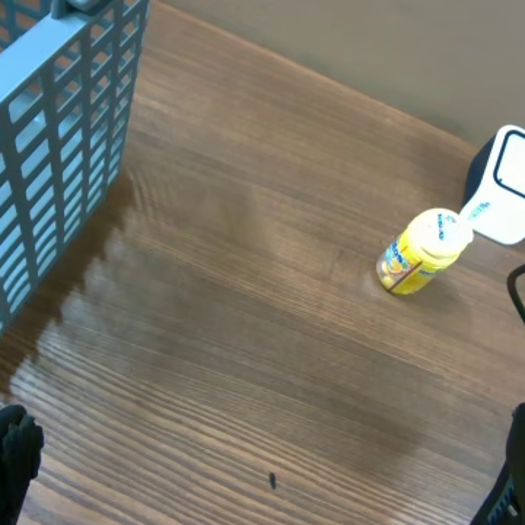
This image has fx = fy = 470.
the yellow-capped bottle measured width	5.4 centimetres
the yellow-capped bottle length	10.7 centimetres
